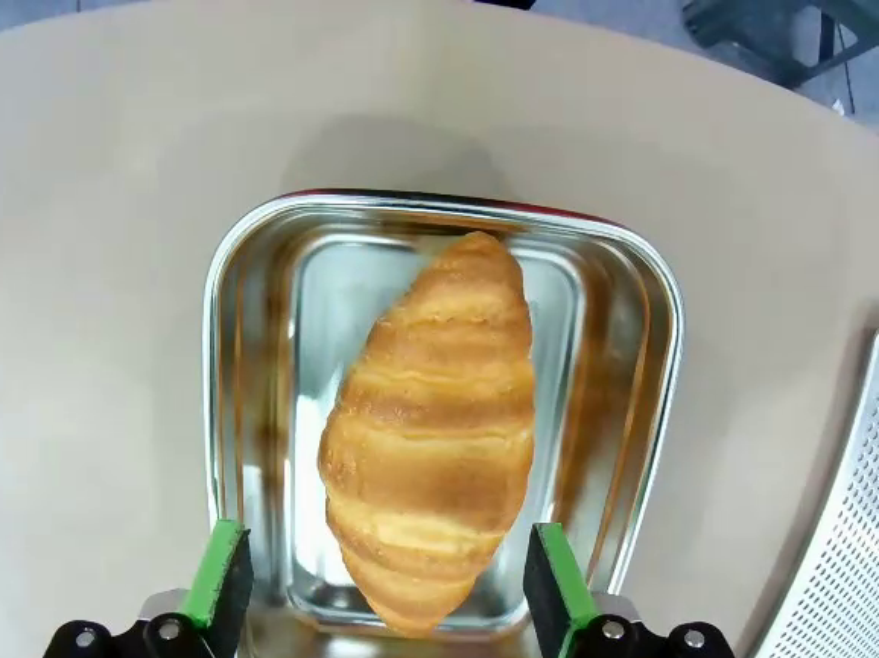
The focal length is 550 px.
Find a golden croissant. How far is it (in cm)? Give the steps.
Pixel: (431, 426)
Endpoints: (343, 384), (528, 477)
Span in the image = sqrt((528 - 343)^2 + (477 - 384)^2) = 207 px
Real span: about 6.1 cm
Depth = focal length * real span / span in the image = 550 * 6.1 / 207 = 16.2 cm
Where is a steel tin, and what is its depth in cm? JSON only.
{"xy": [248, 304], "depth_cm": 15.6}
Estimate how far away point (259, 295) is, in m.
0.16
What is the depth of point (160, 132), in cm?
17.2
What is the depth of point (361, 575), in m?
0.18
